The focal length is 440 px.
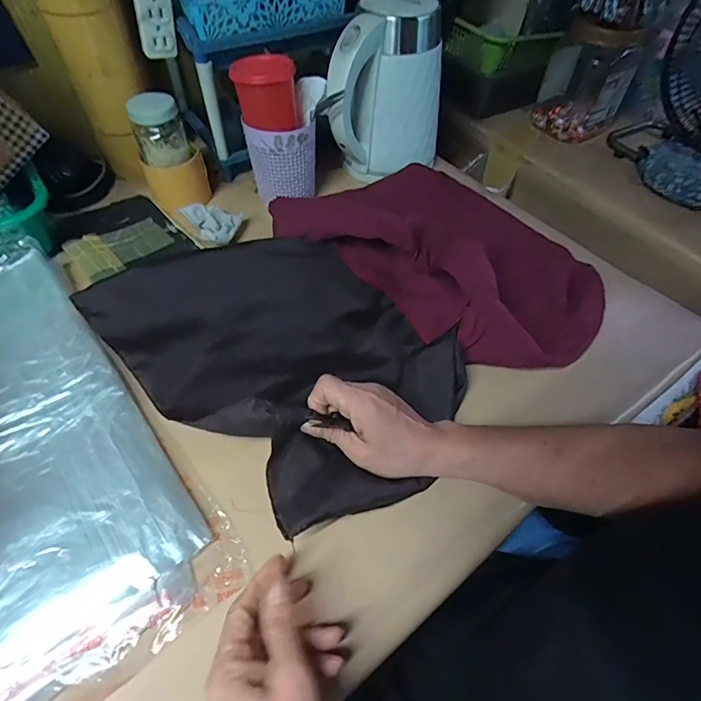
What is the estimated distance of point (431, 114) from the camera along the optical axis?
2.120 ft

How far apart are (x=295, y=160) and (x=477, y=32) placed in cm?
46.9

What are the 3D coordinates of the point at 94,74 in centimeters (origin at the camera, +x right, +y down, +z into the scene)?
(-33.6, -36.2, 58.0)

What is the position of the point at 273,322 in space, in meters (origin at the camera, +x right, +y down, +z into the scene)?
(-0.086, -0.031, 0.495)

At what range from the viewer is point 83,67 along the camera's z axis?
0.575 meters

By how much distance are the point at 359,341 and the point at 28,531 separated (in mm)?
333

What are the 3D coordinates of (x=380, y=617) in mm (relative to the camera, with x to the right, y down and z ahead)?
(23, 207, 342)

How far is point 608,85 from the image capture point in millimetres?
754

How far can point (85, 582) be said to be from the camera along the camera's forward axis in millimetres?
332

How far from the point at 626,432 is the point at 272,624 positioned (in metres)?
0.301

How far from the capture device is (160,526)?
0.361m

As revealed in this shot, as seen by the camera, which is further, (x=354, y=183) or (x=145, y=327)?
(x=354, y=183)

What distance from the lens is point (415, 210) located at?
1.830 feet

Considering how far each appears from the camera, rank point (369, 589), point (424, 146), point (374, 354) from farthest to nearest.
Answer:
point (424, 146) > point (374, 354) > point (369, 589)

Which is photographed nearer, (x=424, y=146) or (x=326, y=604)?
(x=326, y=604)

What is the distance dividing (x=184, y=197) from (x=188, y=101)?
217 mm

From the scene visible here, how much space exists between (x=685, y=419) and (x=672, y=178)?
1.356ft

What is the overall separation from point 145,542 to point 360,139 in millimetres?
569

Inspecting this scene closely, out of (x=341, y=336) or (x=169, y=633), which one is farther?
(x=341, y=336)

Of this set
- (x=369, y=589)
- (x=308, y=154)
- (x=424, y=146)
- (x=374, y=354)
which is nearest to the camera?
(x=369, y=589)

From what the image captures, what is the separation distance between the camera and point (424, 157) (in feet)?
2.240

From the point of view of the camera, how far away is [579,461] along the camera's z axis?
13.68 inches

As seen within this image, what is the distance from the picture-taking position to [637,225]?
26.85 inches
